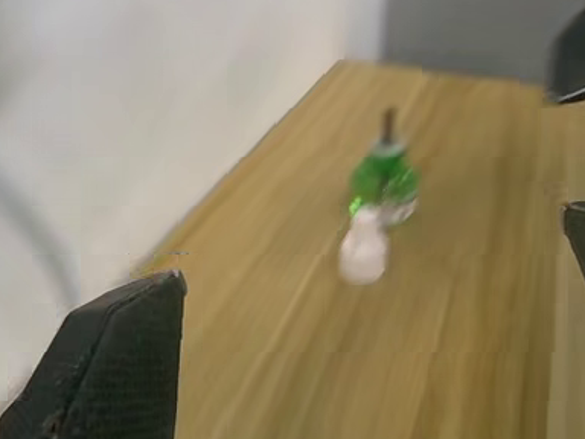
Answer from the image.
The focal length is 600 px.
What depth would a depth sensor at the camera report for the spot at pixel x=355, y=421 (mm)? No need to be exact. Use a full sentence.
From the look of it, the spot at pixel x=355, y=421 is 261 millimeters from the camera.

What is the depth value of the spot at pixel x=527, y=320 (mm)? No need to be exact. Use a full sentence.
The depth at the spot at pixel x=527, y=320 is 303 millimeters.

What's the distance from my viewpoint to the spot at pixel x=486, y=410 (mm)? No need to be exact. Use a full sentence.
From the lens, the spot at pixel x=486, y=410 is about 261 millimeters away.

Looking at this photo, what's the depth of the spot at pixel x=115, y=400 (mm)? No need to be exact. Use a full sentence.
The range from the camera to the spot at pixel x=115, y=400 is 75 millimeters.

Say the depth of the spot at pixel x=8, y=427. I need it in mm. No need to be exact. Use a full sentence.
The spot at pixel x=8, y=427 sits 68 millimeters from the camera.

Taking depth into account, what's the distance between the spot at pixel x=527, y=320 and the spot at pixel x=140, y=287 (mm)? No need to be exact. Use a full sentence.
The straight-line distance between the spot at pixel x=527, y=320 and the spot at pixel x=140, y=287 is 254 millimeters.

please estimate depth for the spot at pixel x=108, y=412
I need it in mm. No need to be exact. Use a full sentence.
From the lens, the spot at pixel x=108, y=412 is about 73 millimeters away.

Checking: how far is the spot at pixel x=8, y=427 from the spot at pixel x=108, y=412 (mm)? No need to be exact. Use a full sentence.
Measured point to point, the spot at pixel x=8, y=427 and the spot at pixel x=108, y=412 are 11 millimeters apart.

